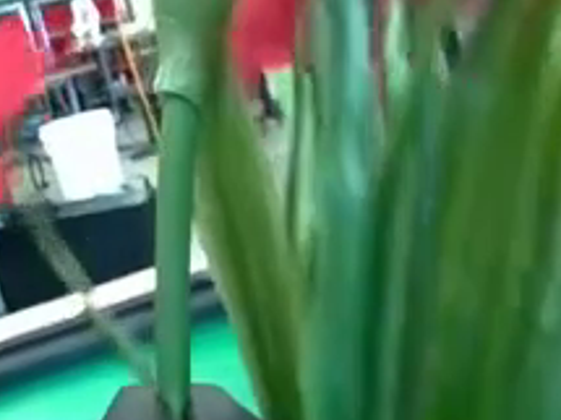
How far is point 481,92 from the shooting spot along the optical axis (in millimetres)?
136

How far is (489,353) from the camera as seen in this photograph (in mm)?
133

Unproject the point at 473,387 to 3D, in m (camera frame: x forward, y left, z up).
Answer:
(0.131, -0.027, -0.026)

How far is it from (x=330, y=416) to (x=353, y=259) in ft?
0.075

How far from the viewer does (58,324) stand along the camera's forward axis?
659mm

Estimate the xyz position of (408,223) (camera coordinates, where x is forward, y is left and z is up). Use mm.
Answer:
(131, -18, -2)

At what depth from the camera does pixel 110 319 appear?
642 mm

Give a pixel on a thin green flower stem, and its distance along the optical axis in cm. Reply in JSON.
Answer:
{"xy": [170, 322], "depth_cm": 10.8}

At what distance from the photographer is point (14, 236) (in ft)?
8.062

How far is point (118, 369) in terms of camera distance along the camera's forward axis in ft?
1.928

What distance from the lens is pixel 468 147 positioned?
135mm

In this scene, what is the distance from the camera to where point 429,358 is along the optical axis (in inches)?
5.11

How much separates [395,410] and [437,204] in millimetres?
31
